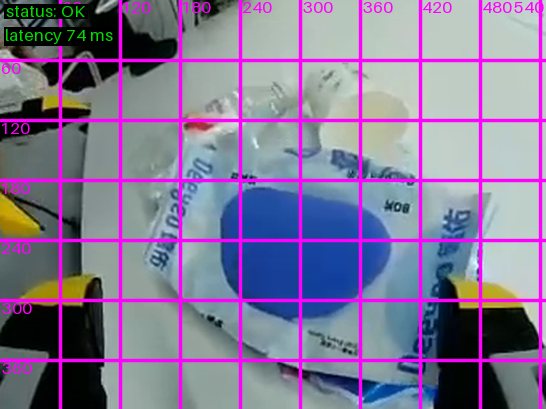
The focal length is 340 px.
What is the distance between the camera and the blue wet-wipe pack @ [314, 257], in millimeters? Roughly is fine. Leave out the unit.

189

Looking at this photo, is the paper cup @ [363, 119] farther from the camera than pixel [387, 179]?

yes

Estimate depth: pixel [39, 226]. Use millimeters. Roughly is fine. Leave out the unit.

198

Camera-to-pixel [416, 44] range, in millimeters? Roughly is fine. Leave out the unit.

330

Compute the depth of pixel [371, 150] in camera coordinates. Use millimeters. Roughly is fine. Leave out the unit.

264

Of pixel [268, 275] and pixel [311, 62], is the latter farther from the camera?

yes

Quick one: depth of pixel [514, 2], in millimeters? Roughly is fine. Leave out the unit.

309

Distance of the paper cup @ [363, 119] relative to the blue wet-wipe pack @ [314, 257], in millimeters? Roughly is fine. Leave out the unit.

111

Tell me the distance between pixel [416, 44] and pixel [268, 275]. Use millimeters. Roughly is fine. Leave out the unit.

305

